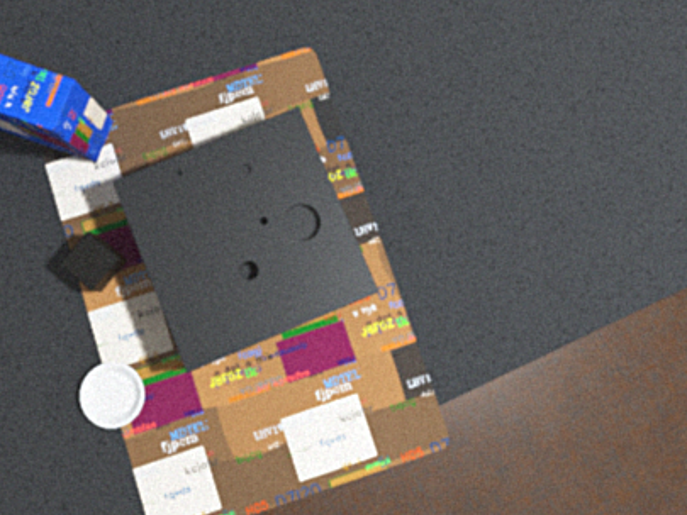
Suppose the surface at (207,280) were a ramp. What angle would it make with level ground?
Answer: approximately 0°
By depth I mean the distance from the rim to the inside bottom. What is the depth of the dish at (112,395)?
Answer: approximately 0.007 m
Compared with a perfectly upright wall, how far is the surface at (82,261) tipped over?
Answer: approximately 90°
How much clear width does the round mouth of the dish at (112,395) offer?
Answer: approximately 0.057 m
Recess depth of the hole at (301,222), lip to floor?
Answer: approximately 0.009 m
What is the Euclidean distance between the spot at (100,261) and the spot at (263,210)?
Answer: approximately 0.170 m
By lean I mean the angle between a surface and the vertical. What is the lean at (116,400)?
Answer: approximately 90°
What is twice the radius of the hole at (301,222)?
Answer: approximately 0.035 m
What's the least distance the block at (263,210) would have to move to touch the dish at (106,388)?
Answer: approximately 0.055 m
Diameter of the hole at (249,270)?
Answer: approximately 0.018 m
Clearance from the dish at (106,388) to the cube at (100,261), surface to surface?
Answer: approximately 0.072 m
